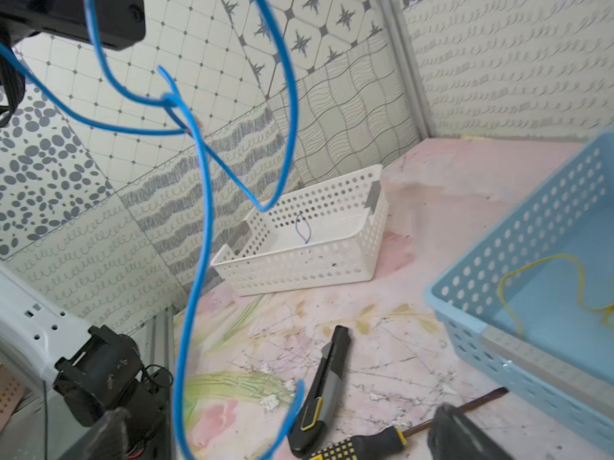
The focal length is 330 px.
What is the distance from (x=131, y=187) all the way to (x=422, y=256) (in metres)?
0.54

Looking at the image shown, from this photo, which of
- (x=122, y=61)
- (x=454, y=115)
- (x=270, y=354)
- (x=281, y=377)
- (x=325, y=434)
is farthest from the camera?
(x=454, y=115)

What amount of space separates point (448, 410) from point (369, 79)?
78.9 cm

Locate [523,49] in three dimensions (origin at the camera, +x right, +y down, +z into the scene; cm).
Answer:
(34.8, -27.3, 57.8)

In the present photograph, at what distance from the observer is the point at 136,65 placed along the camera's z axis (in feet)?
1.90

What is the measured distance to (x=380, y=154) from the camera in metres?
0.84

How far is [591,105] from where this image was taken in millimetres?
539

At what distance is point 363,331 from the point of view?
41.5 centimetres

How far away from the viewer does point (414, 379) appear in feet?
1.10

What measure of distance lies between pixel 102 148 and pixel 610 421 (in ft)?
2.37

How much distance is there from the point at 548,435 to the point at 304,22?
0.72 meters

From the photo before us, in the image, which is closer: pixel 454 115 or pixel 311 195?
pixel 311 195

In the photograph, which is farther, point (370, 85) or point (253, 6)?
point (370, 85)

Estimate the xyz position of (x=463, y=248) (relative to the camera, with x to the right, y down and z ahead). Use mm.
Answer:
(206, 24, 461)

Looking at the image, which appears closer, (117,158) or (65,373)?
(65,373)

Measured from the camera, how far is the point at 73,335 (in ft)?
1.16

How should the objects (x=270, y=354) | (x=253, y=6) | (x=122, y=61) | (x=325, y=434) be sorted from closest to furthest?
(x=325, y=434), (x=270, y=354), (x=122, y=61), (x=253, y=6)

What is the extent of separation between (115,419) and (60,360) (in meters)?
0.35

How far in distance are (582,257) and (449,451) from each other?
0.38 m

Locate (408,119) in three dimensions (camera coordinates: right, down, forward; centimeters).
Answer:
(24.6, -25.4, 84.7)

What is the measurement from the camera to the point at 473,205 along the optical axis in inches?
20.81

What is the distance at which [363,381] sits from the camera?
35.8 cm

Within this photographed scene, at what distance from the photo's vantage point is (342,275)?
49.2cm
